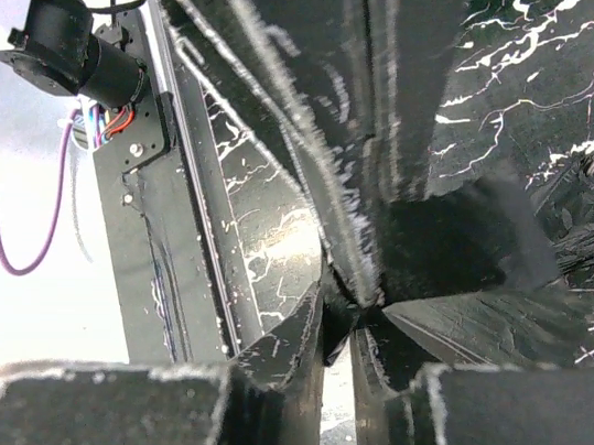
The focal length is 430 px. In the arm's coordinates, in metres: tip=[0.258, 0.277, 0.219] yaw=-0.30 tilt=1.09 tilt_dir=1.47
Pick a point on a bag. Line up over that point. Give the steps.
Bag: at (586, 228)
Spot straight below the gripper: (438, 307)
Gap right in the picture ≈ 0.109 m
Gap up in the picture ≈ 0.054 m
Picture right, in the arm's axes = (cos(yaw), sin(yaw)) = (cos(-0.30), sin(-0.30)) = (0.955, -0.296)
Picture up, in the arm's axes = (-sin(yaw), cos(yaw)) = (0.296, 0.955)
Move = gap right × picture right + gap up × picture up = 0.109 × (0.955, -0.296) + 0.054 × (0.296, 0.955) = (0.120, 0.019) m
Target = tip + move = (0.258, 0.277) + (0.120, 0.019) = (0.378, 0.296) m
Distance to move = √(0.120² + 0.019²) = 0.121 m
Lined up before the move (within 0.02 m)? 0.121 ≥ 0.02, so no
